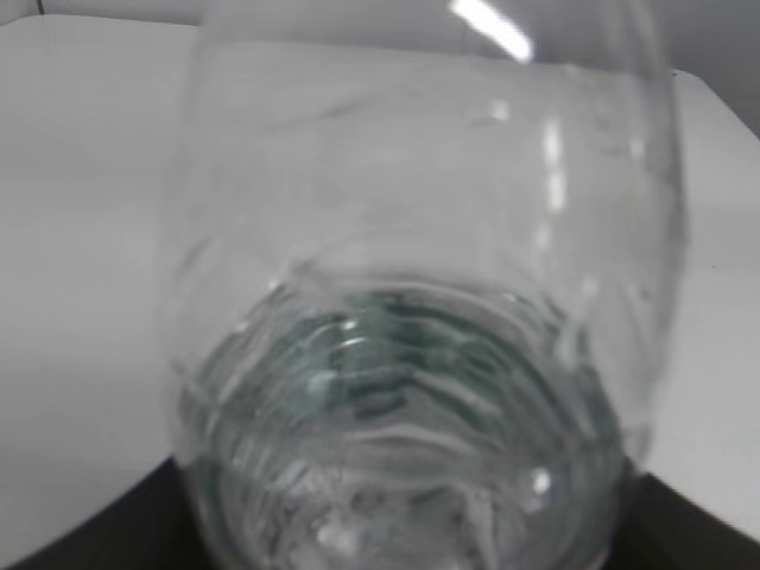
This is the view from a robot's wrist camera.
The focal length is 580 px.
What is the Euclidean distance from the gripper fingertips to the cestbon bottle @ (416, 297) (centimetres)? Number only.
11.4
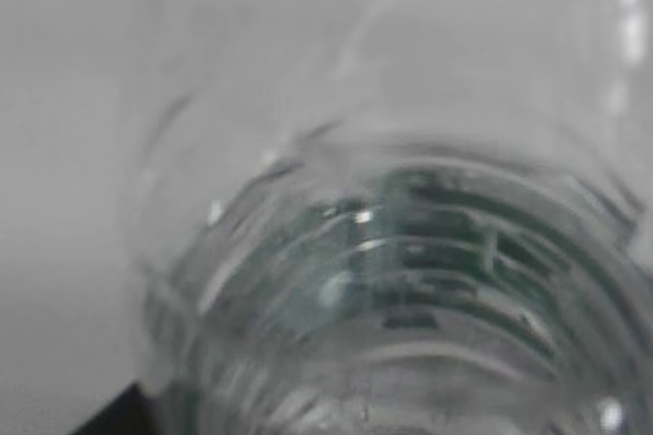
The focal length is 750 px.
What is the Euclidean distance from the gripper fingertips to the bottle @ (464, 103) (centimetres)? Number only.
17.1
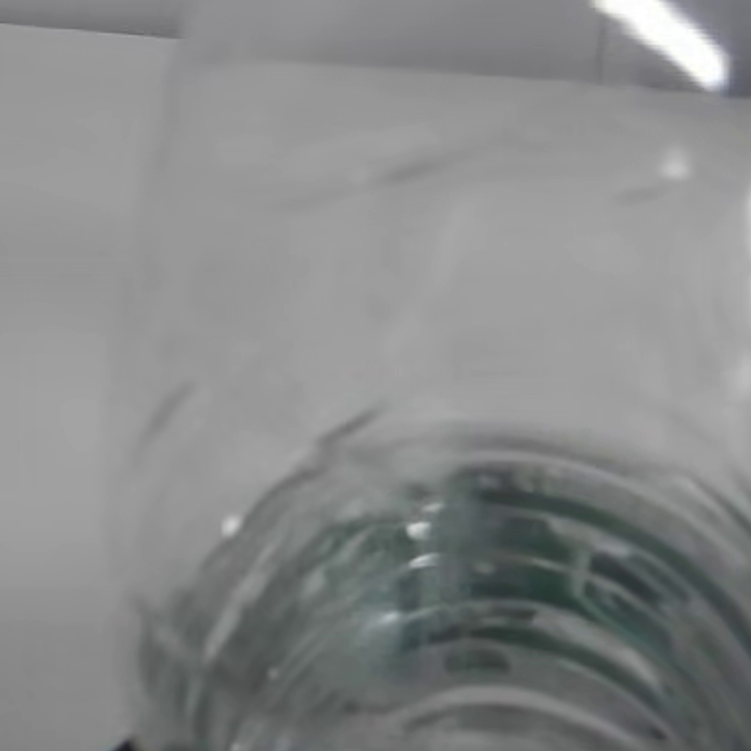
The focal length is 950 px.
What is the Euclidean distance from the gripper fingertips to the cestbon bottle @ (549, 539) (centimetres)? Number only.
8.5
